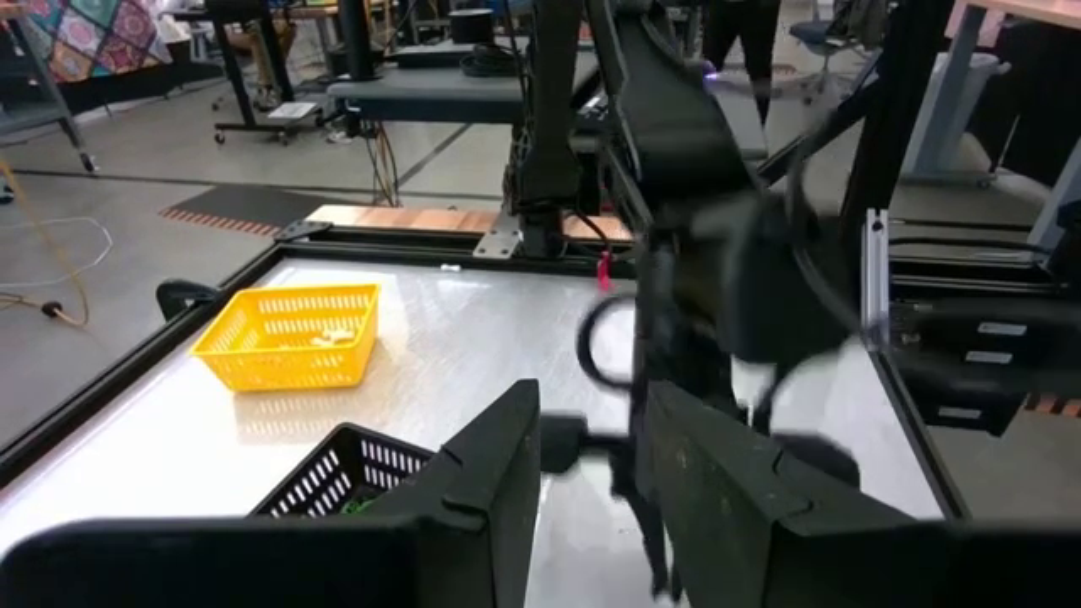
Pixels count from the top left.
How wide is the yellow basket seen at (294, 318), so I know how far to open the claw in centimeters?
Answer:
15.9 cm
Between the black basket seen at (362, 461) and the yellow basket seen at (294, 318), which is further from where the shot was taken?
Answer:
the yellow basket
